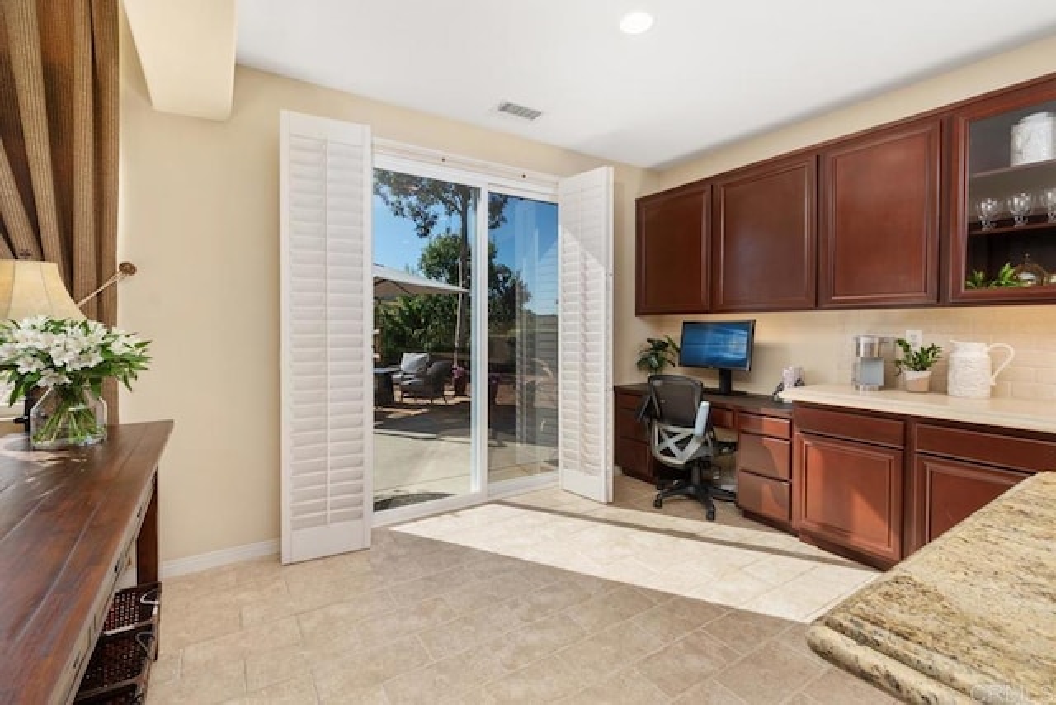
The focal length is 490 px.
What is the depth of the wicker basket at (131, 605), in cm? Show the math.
Edges: (103, 634), (159, 582)
Physical size ≈ 22.0 cm
Apparent size = sqrt((159 - 103)^2 + (634 - 582)^2) = 76 px
Depth = focal length * physical size / apparent size = 490 * 22.0 / 76 = 141.8 cm
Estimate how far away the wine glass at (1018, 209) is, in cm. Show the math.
Edges: (1020, 193), (1020, 226)
Physical size ≈ 16.0 cm
Apparent size = 226 - 193 = 33 px
Depth = focal length * physical size / apparent size = 490 * 16.0 / 33 = 237.6 cm
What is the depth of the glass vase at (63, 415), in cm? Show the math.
Edges: (29, 418), (107, 418)
Physical size ≈ 24.5 cm
Apparent size = 107 - 29 = 78 px
Depth = focal length * physical size / apparent size = 490 * 24.5 / 78 = 153.9 cm
